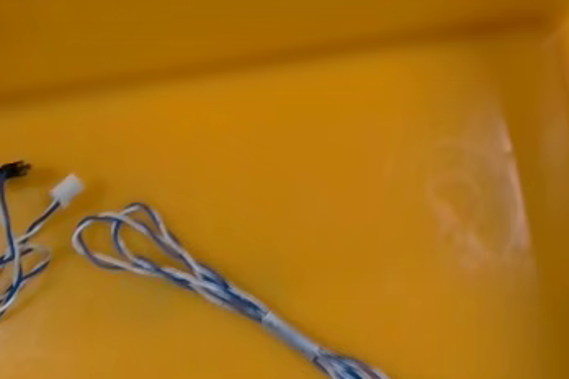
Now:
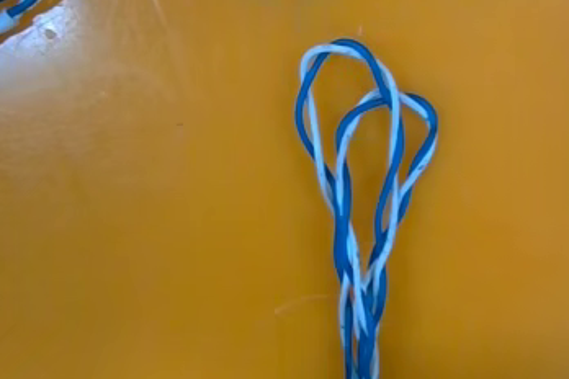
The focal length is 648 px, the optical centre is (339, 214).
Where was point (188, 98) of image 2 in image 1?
[77, 368]
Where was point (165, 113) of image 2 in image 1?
[63, 377]
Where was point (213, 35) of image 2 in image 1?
[94, 334]
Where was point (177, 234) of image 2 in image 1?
out of view
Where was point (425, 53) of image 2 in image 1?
[207, 342]
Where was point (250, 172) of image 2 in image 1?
out of view
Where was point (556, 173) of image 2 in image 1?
out of view
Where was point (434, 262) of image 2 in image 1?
out of view
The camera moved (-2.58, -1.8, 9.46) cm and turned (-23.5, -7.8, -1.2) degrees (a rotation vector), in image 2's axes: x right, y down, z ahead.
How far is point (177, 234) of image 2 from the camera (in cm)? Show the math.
Same point in image 1: out of view, so can't triangulate
Depth: about 10.9 cm
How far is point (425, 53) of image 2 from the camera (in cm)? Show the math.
Same point in image 1: (207, 342)
Lens distortion: small
Without the rotation = (207, 342) rotated by (23.5, 7.8, 1.2) degrees = (298, 70)
Disparity in x = 298 - 425 = -127 px
Pixels from centre = 298 - 339 = -41 px
Depth = (focal length * move right - pixels from centre * move ahead) / disparity = (648 * (-2.58) - (-41) * 9.46) / (-127) = (-1671.84 - (-387.86)) / (-127) = -1283.98 / (-127) = 10.1 cm
